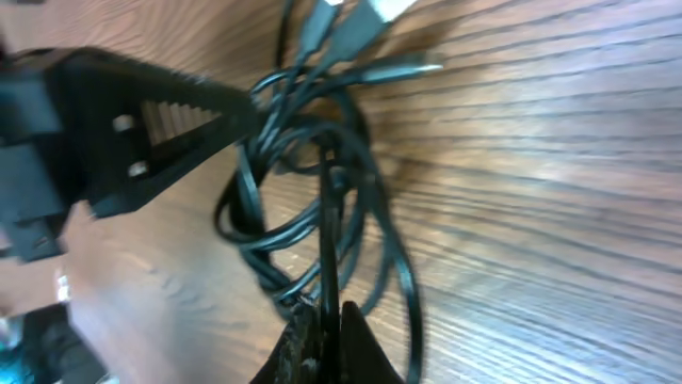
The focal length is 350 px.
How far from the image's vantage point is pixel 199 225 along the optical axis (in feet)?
1.077

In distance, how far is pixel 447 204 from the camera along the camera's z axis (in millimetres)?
169

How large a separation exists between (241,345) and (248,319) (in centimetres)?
3.4

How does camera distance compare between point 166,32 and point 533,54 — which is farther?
point 166,32

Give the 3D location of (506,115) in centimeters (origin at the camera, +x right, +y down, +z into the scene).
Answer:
(7.2, -3.2, 14.7)

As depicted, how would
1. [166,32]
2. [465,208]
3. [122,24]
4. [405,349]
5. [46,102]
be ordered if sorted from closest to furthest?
[46,102] → [465,208] → [405,349] → [166,32] → [122,24]

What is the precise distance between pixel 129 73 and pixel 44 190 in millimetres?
53

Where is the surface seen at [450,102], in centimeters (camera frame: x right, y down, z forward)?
(5.2, -4.1, 16.2)

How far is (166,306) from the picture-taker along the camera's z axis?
407 millimetres

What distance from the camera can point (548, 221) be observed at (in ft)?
0.468

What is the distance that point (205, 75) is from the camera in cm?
28.7

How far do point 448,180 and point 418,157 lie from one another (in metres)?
0.019

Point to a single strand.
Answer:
(328, 245)

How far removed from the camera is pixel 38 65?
0.379 ft

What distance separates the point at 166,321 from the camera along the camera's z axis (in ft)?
1.355

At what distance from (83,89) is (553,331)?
0.692 feet

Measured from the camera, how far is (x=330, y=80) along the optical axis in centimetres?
17.3

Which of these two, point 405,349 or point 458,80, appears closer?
point 458,80
